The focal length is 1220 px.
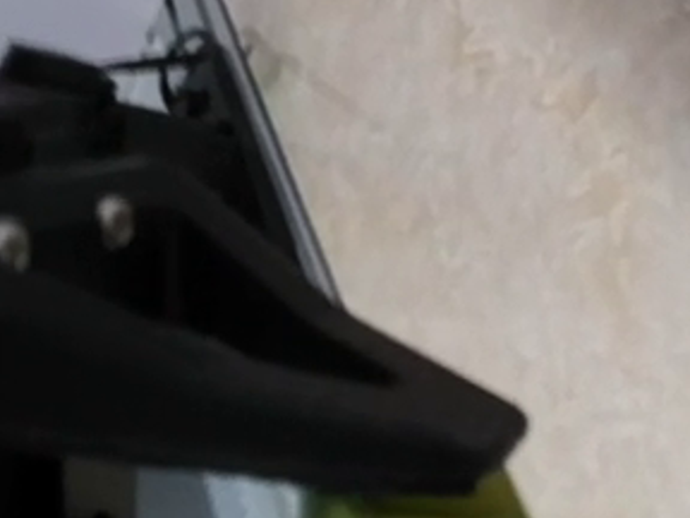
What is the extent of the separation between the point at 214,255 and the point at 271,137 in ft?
1.41

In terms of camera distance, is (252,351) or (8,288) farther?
(252,351)

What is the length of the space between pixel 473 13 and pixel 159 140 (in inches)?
8.01

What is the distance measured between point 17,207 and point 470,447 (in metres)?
0.06

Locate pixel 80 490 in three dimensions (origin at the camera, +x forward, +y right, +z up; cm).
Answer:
(18.6, -4.1, -3.5)

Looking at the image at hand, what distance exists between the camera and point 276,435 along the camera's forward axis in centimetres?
12.7

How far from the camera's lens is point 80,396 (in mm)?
129

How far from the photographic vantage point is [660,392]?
1.056 feet

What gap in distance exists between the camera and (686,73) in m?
0.33

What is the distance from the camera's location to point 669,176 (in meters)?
0.33

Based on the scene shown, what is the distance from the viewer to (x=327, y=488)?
0.13 m

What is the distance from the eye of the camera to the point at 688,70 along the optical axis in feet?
1.09

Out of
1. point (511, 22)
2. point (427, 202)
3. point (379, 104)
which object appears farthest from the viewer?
point (379, 104)

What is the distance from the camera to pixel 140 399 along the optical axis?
128mm

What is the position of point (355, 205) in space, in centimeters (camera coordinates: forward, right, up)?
(49.7, 0.4, 2.2)

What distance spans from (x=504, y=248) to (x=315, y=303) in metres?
0.25

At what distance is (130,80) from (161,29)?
0.05 meters

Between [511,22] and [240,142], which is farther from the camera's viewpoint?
[240,142]

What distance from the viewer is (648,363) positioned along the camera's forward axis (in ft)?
1.08

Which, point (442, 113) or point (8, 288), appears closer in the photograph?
point (8, 288)

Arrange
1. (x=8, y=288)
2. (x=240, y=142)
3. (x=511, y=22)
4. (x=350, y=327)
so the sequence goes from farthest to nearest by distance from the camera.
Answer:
(x=240, y=142) → (x=511, y=22) → (x=350, y=327) → (x=8, y=288)

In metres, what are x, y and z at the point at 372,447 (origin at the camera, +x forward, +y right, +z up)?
(0.126, 0.003, -0.019)

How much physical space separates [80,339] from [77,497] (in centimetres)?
6.6
